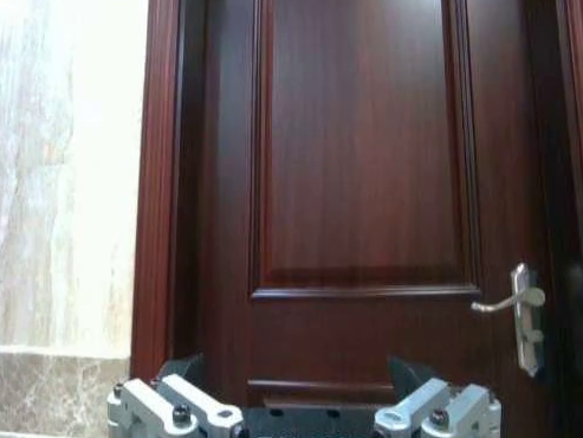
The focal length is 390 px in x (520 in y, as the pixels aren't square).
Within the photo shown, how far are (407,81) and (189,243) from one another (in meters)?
0.53

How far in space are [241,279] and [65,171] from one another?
1.420 feet

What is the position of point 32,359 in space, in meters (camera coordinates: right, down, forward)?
(-0.535, 0.217, 0.767)

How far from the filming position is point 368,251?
798 millimetres

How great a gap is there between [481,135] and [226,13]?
2.018 ft

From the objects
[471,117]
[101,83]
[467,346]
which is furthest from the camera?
[101,83]

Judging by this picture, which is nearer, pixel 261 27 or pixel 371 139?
pixel 371 139

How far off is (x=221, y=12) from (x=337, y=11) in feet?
0.93

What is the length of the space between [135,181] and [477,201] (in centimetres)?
69.7

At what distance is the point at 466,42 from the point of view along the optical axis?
0.82 metres

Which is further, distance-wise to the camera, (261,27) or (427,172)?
(261,27)

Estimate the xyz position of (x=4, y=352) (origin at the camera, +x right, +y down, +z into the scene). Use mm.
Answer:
(-608, 211, 783)

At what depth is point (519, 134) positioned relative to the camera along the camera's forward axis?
77.6 centimetres

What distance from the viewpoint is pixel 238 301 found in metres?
0.83

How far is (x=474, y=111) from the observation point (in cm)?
79.9

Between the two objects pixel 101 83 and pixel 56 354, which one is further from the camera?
pixel 101 83

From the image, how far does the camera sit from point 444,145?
2.629 feet

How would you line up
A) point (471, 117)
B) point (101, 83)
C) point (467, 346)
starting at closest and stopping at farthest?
point (467, 346) < point (471, 117) < point (101, 83)

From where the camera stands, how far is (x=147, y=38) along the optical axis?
0.85 m

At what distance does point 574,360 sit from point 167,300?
73.2 centimetres

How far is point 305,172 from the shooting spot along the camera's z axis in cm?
84.7

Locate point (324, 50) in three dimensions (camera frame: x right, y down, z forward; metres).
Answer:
(0.073, -0.283, 0.882)

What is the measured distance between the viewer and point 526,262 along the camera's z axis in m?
0.74
